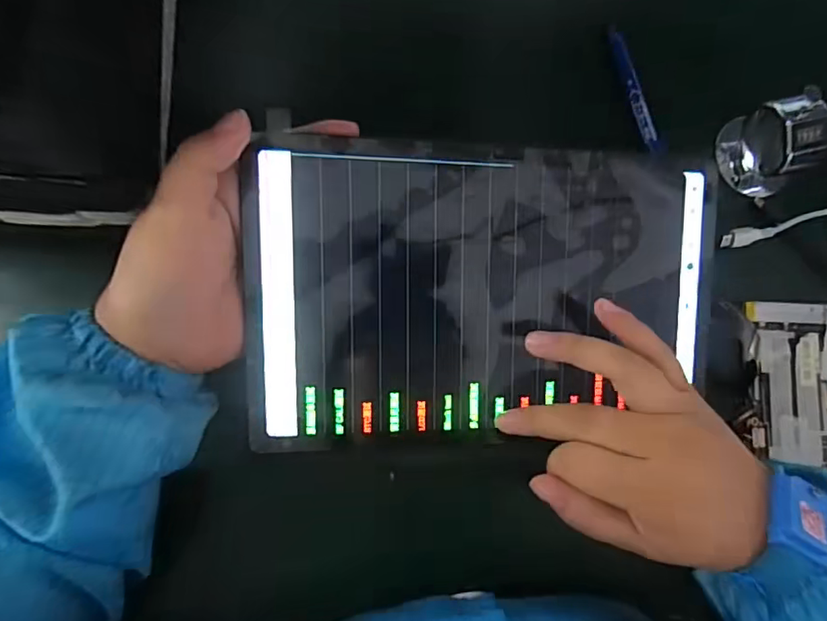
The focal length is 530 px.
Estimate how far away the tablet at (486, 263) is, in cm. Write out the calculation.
Edges: (242, 288), (708, 288)
Real size parallel to the image plane ≈ 23.8 cm
Apparent size = 708 − 242 = 466 px
Distance = focal length × real size ÷ apparent size = 530 × 23.8 ÷ 466 = 27.1 cm
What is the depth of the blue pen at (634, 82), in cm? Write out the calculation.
Edges: (611, 28), (656, 153)
Real size parallel to the image plane ≈ 8.3 cm
Apparent size = √((656 − 611)² + (153 − 28)²) = 133 px
Distance = focal length × real size ÷ apparent size = 530 × 8.3 ÷ 133 = 33.1 cm
